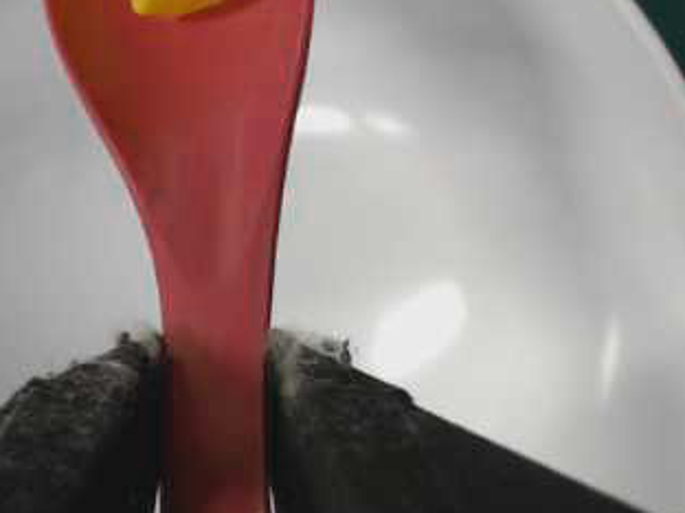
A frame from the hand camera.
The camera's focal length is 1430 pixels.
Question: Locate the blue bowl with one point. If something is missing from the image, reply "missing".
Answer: missing

Question: Find the red spoon and give the pixel. If something is missing from the image, reply "missing".
Answer: (x=203, y=141)

